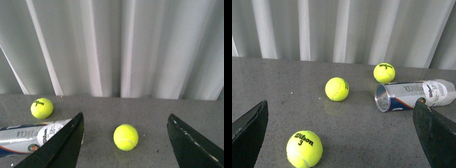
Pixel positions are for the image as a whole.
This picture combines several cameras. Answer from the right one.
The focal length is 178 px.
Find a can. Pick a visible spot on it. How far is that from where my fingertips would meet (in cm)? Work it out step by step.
Where the fingertips would meet: pixel (338, 108), depth ≈ 10.2 cm
Can: pixel (414, 95), depth ≈ 44.8 cm
Forward = object depth - fingertip depth = 44.8 - 10.2 = 34.6 cm
Right of the fingertips ≈ 22.3 cm
Down from the fingertips ≈ 4.1 cm
Distance = √(forward² + right² + down²) = √(34.6² + 22.3² + 4.1²) = 41.4 cm
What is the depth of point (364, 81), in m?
0.610
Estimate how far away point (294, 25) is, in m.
0.641
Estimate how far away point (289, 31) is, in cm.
65.9
